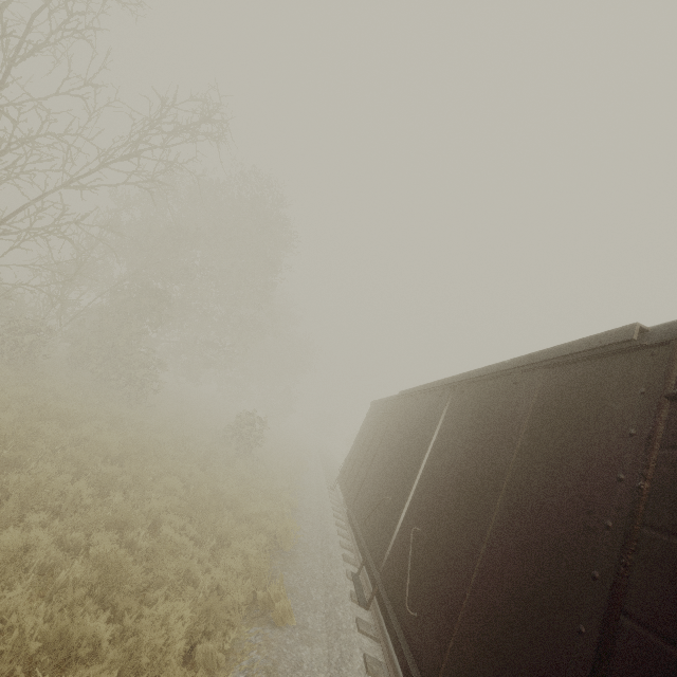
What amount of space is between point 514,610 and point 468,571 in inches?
29.5

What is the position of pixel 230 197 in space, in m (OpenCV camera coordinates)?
(-7.74, -10.08, 24.17)

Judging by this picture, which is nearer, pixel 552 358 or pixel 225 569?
pixel 552 358

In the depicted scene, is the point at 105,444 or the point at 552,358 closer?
the point at 552,358

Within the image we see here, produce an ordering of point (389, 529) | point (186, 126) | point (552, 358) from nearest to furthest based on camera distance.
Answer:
point (552, 358)
point (389, 529)
point (186, 126)

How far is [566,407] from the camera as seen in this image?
3.23 m

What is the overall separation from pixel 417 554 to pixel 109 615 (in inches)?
163

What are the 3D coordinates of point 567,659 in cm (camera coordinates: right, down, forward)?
(145, 203, 214)

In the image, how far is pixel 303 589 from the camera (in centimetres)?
692

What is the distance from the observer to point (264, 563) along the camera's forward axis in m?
6.84

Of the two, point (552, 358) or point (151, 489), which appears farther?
point (151, 489)

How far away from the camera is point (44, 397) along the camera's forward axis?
1135 centimetres

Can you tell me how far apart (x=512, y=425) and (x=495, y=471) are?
55 centimetres

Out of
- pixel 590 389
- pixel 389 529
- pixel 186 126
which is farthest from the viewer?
pixel 186 126

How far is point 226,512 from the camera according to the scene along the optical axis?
9.41 metres

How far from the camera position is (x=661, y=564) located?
1.91 meters

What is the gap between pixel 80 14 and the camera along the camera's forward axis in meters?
8.49

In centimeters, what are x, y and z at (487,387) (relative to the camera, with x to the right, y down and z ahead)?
(218, 72, 497)

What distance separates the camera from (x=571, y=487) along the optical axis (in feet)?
8.98

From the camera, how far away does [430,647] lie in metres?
3.41

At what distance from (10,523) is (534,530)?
23.8ft
